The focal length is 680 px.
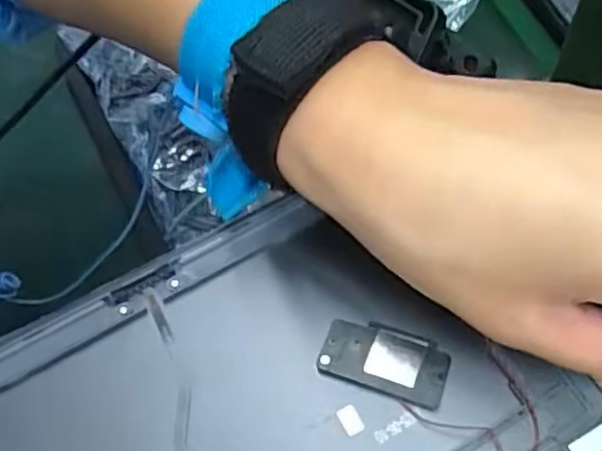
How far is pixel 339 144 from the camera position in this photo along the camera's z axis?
17.5 centimetres

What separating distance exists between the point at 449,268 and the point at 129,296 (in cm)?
11.7

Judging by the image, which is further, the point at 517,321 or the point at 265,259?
the point at 265,259

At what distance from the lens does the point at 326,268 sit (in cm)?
23.5

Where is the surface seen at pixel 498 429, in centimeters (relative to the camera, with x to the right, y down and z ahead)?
(5.9, 6.1, 20.1)

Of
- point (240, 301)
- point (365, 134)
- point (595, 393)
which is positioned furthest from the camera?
point (240, 301)

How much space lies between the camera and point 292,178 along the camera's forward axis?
18.9 cm

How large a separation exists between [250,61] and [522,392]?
0.13 m

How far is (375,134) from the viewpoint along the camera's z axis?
17.5cm

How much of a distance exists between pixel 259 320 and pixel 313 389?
1.21 inches

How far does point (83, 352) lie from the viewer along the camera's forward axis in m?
0.23

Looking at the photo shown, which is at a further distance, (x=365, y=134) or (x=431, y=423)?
(x=431, y=423)

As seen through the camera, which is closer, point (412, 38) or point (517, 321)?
point (517, 321)

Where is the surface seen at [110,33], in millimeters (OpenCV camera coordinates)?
(-68, -68, 243)

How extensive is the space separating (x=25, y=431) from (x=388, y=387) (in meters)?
0.12

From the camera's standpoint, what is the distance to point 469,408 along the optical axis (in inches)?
8.08

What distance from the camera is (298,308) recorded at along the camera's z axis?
0.750ft

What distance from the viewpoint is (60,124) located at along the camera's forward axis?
45.3 cm

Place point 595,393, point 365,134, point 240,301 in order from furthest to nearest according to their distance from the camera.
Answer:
point 240,301 → point 595,393 → point 365,134

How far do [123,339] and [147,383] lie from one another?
1.8cm

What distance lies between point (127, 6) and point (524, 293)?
15.3cm

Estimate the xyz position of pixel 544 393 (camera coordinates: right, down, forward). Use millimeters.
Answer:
(74, 51, 204)

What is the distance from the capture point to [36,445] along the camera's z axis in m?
0.22
